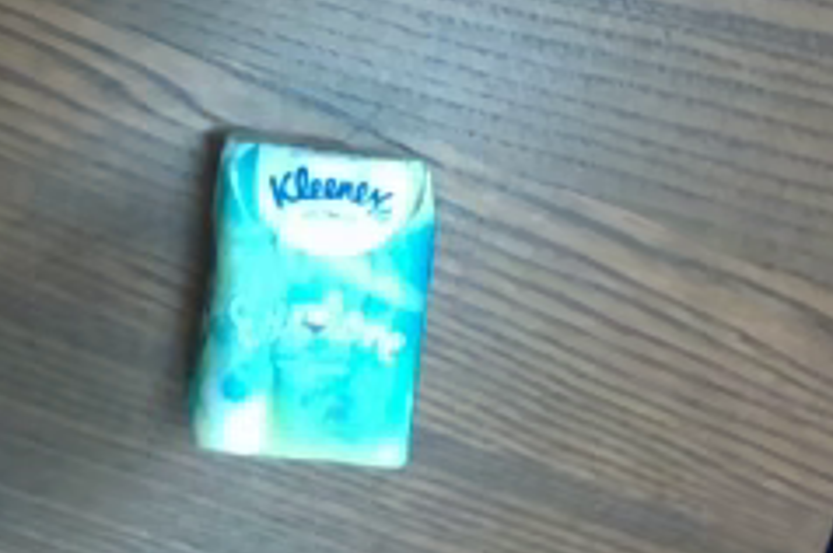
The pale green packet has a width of 5.0 cm.
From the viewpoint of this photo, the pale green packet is 26.8 cm away.
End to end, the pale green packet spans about 7.3 cm.
